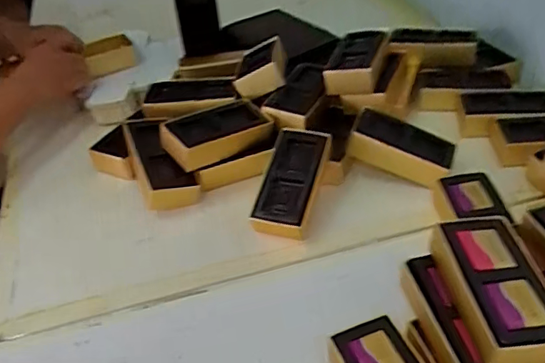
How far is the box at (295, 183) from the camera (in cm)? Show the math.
Opposite edges: (307, 130), (273, 235)
Real size ≈ 11.4 cm
Size in pixels = √((307 − 273)² + (235 − 130)²) = 110 px
Focal length ≈ 510 px
Depth = focal length × real size ÷ size in pixels = 510 × 11.4 ÷ 110 = 52.9 cm
